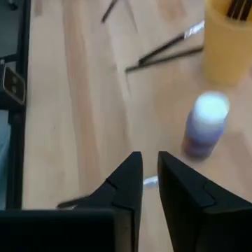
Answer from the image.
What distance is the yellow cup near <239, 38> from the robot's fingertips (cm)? It's 18.9 cm.
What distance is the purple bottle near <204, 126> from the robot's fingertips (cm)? It's 9.2 cm.
